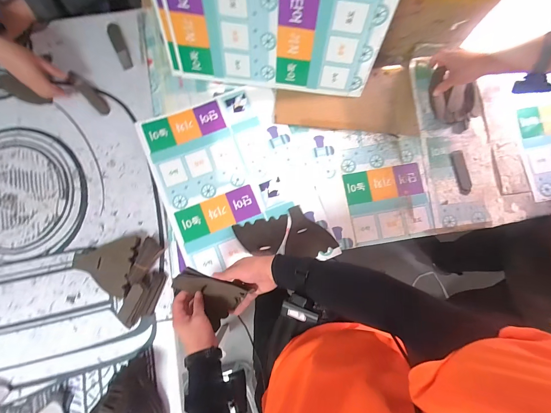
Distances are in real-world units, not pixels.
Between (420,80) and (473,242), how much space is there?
0.97 metres

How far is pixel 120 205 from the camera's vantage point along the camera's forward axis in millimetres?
692

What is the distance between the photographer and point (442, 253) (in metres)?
1.43

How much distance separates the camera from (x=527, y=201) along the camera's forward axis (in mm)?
734

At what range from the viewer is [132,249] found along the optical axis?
2.142 ft

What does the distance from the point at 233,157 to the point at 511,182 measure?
0.79m

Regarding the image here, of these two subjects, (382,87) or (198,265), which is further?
(382,87)

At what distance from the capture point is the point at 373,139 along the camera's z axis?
28.83 inches

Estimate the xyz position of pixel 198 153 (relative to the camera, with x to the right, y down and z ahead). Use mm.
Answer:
(-213, -147, 710)

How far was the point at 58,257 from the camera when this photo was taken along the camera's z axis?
68.8 centimetres

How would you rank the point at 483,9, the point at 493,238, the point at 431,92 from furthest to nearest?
the point at 493,238 → the point at 431,92 → the point at 483,9

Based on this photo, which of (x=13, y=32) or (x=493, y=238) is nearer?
(x=13, y=32)

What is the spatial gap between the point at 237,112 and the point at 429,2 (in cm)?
53.9

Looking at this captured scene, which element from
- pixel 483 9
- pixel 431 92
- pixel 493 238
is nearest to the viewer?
pixel 483 9

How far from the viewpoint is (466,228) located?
0.71 meters

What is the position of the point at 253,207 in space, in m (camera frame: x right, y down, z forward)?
(-0.059, 0.003, 0.698)

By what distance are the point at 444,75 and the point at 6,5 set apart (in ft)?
4.17

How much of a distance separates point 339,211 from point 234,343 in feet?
3.38

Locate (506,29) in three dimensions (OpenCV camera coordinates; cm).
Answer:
(75.7, -57.9, 84.5)

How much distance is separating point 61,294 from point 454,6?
3.969 feet

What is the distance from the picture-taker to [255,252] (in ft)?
2.25

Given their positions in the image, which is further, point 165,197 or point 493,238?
point 493,238

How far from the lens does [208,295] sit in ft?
1.87
